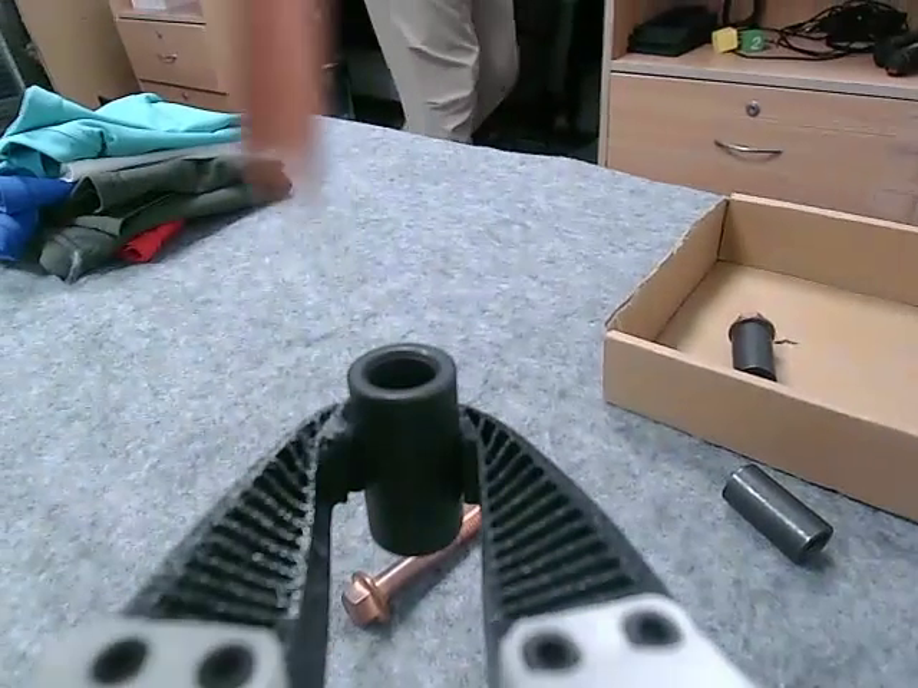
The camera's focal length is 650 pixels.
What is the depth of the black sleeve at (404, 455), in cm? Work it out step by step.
Physical size ~ 4.2 cm
Edge pixels: (396, 344), (413, 555)
Size in pixels = sqrt((413 - 396)**2 + (555 - 344)**2) = 212 px
Distance = focal length * physical size / size in pixels = 650 * 4.2 / 212 = 12.9 cm
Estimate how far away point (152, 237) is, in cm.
47.3
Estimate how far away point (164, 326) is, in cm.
39.9
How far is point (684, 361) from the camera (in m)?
0.264
